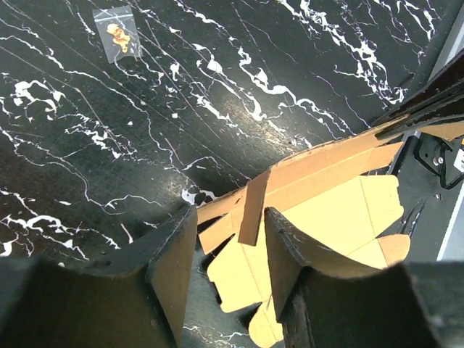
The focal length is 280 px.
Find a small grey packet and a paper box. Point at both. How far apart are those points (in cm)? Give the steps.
Small grey packet: pixel (114, 23), depth ≈ 30.7 cm
Paper box: pixel (316, 188), depth ≈ 32.7 cm
Gap in the image plane ≈ 29.0 cm
Depth gap = 32.7 - 30.7 = 2.0 cm
Straight-line distance = √(gap in the image plane² + depth gap²) = √(29.0² + 2.0²) = 29.1 cm
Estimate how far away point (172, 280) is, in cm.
9.4
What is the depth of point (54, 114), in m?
0.279
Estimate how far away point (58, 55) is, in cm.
28.6
